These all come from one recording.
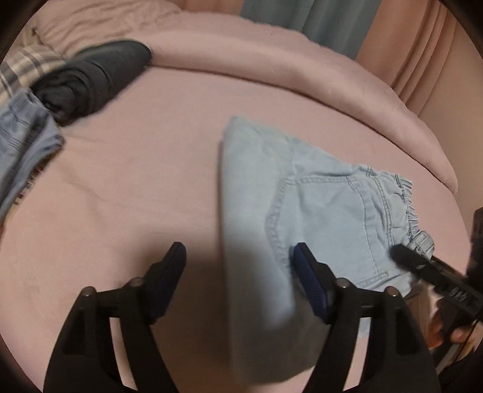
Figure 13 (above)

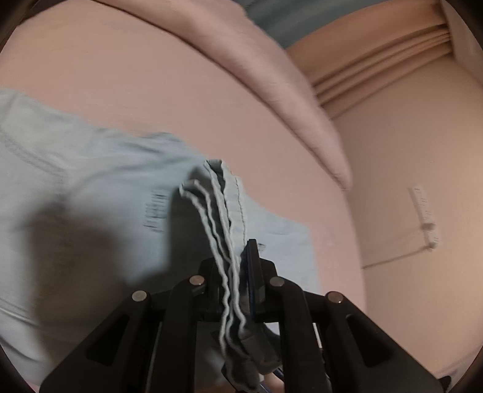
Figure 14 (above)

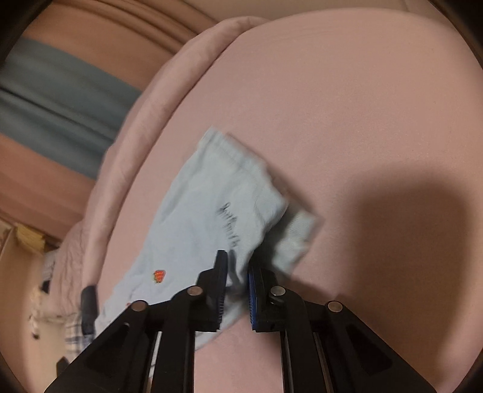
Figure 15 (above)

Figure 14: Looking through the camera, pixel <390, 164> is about 95.3 centimeters away.
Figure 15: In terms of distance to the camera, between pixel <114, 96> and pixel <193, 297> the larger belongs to pixel <114, 96>.
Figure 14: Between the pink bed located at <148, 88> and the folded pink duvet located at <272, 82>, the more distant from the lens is the folded pink duvet.
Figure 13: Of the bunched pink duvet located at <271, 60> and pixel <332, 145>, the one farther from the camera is the bunched pink duvet located at <271, 60>.
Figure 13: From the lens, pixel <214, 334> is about 10.4 centimeters away.
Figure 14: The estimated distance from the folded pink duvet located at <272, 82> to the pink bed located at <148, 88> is 34.7 centimeters.
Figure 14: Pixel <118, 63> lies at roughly 17.0 centimeters from the camera.
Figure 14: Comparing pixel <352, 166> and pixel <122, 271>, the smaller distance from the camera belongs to pixel <122, 271>.
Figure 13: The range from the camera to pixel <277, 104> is 28.6 centimeters.
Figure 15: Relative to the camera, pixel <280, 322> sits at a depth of 7.5 centimeters.
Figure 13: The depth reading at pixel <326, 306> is 6.4 centimeters.
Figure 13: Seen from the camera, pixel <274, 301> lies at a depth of 10.1 centimeters.
